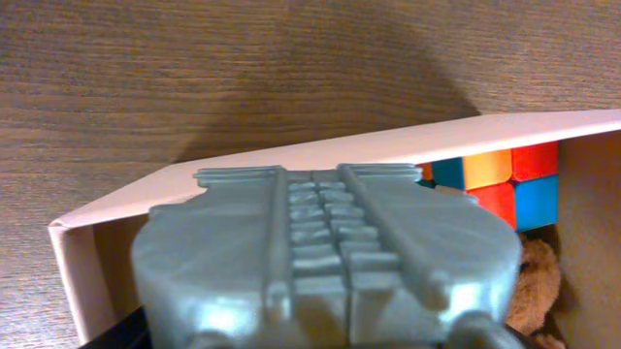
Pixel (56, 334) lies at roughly 166 mm from the camera.
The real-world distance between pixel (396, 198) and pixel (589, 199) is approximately 99 mm.
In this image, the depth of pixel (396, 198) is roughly 79 mm.
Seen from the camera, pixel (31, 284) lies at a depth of 160 mm.
